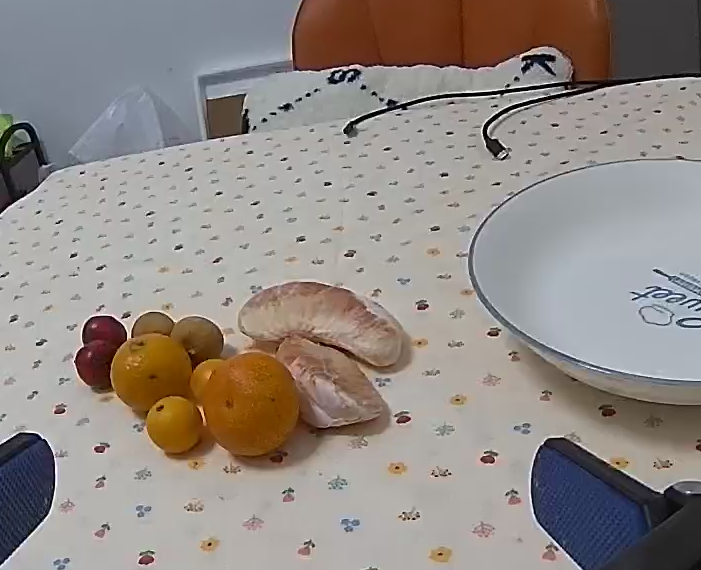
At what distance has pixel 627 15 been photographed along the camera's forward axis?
1701mm

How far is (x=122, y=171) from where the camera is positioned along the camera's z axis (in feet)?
2.17

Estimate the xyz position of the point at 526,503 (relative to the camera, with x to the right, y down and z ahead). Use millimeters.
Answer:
(66, 80, 264)

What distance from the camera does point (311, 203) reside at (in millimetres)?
526

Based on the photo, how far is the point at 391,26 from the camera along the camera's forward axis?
1.04 metres

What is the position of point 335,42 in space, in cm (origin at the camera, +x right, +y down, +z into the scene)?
(-1.8, -34.8, 103.8)

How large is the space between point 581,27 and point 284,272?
625mm

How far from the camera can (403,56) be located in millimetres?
1051

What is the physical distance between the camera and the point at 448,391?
1.073 ft

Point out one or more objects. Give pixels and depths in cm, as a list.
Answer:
- empty white plate (676,275): 36.2 cm

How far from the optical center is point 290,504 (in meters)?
0.28

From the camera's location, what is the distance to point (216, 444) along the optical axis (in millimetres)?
321

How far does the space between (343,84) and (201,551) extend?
0.81 m

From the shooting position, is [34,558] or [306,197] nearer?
[34,558]

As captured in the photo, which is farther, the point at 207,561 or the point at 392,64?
the point at 392,64

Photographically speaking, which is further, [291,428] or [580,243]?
[580,243]

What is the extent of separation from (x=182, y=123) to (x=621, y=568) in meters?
1.85

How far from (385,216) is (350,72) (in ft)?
1.85
